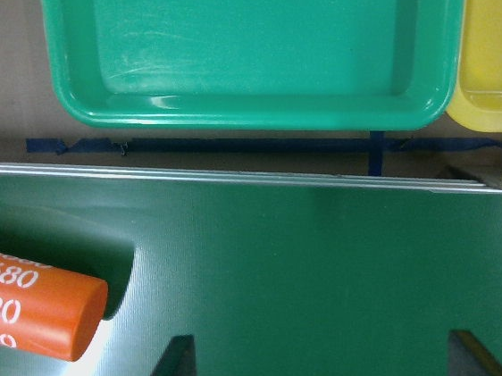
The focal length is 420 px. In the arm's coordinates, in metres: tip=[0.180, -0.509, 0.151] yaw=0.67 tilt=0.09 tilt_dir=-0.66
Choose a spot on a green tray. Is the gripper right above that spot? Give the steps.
Green tray: at (201, 53)
Where the gripper would land: (304, 262)
Gap right in the image ≈ -0.063 m
Gap up in the image ≈ 0.125 m
Image right, in the arm's axes = (cos(yaw), sin(yaw)) = (cos(0.67), sin(0.67)) = (0.784, 0.621)
Image up, in the arm's axes = (-sin(yaw), cos(yaw)) = (-0.621, 0.784)
Move = gap right * image right + gap up * image up = -0.063 * (0.784, 0.621) + 0.125 * (-0.621, 0.784) = (-0.127, 0.059) m
New position = tip + move = (0.180, -0.509) + (-0.127, 0.059) = (0.053, -0.450) m
Distance to move = sqrt((-0.127)^2 + 0.059^2) = 0.140 m
Lined up (within 0.02 m)? 0.140 >= 0.02, so no
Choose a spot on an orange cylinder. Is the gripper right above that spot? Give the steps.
Orange cylinder: at (52, 307)
Where the gripper would land: (304, 262)
Gap right in the image ≈ -0.135 m
Gap up in the image ≈ -0.012 m
Image right, in the arm's axes = (cos(yaw), sin(yaw)) = (cos(0.67), sin(0.67)) = (0.784, 0.621)
Image up, in the arm's axes = (-sin(yaw), cos(yaw)) = (-0.621, 0.784)
Move = gap right * image right + gap up * image up = -0.135 * (0.784, 0.621) + (-0.012) * (-0.621, 0.784) = (-0.098, -0.093) m
New position = tip + move = (0.180, -0.509) + (-0.098, -0.093) = (0.082, -0.602) m
Distance to move = sqrt((-0.098)^2 + (-0.093)^2) = 0.135 m
Lined up (within 0.02 m)? 0.135 >= 0.02, so no
